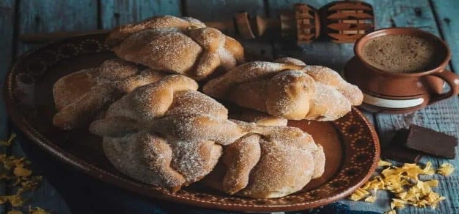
Operator: Quick check: width of the chocolate piece on table near (400,149) (cm)?
Robot: 2.8 cm
Operator: Estimate the actual length of the sugar-coated bread roll near (287,89). (Unit: cm)
Robot: 11.7 cm
